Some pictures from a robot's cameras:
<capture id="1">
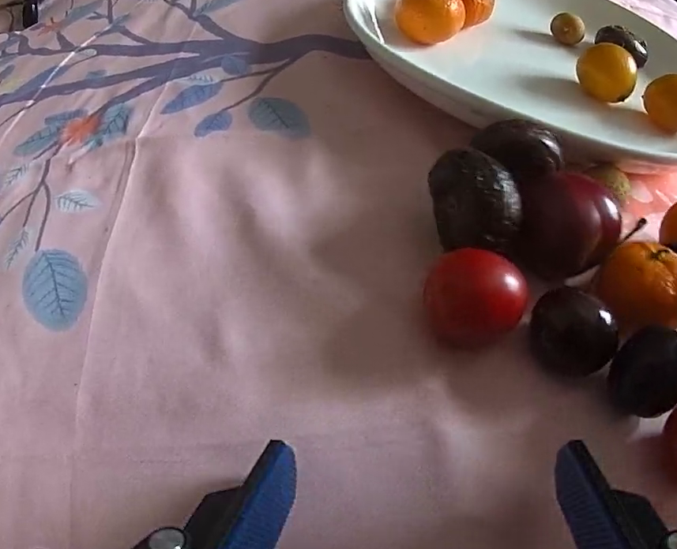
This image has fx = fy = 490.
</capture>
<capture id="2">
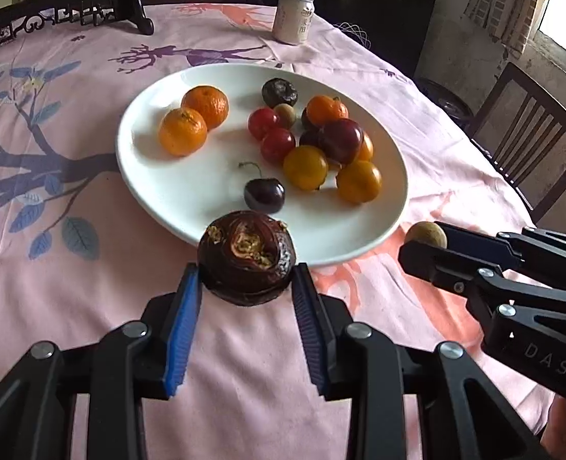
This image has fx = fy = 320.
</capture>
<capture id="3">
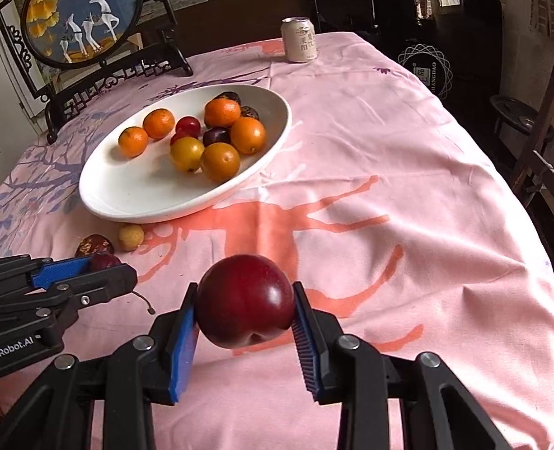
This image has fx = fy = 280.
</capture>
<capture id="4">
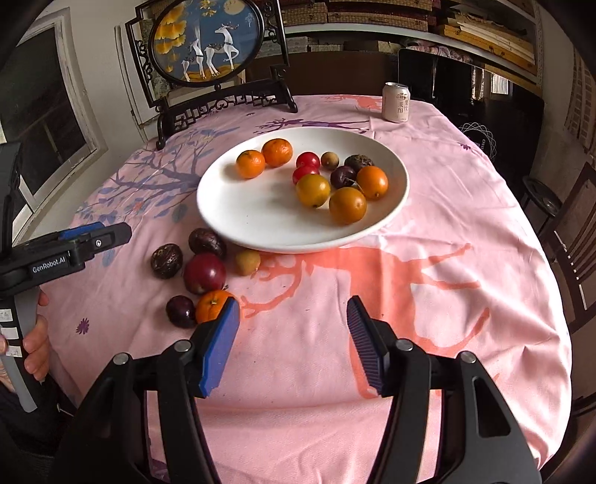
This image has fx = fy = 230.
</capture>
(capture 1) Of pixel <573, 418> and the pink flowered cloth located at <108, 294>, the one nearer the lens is pixel <573, 418>.
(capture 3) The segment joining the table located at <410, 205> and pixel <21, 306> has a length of 257 millimeters.
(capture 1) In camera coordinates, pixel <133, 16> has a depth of 327 millimeters.
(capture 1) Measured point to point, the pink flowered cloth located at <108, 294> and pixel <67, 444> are 55 millimeters apart.
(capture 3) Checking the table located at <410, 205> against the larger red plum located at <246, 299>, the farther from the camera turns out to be the table.
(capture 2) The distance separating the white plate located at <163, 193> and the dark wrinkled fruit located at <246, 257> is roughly 128 millimeters.
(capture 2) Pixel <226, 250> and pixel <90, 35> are 507 millimeters apart.
